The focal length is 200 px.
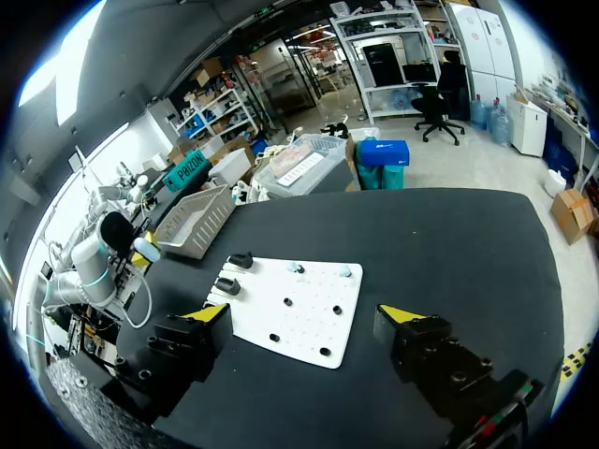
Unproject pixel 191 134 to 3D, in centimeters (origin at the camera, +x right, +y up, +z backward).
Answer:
(-263.4, 236.8, -364.9)

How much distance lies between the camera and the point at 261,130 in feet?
10.49

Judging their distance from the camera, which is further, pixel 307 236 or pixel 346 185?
pixel 346 185

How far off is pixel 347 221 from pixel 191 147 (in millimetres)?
3680

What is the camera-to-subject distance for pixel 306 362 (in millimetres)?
227

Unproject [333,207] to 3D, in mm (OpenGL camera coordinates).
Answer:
(64, 59, -414)

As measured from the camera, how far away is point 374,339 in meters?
0.21

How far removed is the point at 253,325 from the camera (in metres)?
0.29

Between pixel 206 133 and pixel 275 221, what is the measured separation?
4.37 meters

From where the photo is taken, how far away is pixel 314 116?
386.2 cm

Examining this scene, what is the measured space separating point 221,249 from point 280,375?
35.3cm

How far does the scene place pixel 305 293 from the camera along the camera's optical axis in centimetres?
29.5

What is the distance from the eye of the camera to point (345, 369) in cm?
20.3

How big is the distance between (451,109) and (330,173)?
7.058 feet

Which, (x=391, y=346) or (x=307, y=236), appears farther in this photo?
(x=307, y=236)

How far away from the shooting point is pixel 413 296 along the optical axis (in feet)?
0.75

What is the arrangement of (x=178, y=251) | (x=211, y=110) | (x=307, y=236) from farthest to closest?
(x=211, y=110) > (x=178, y=251) > (x=307, y=236)
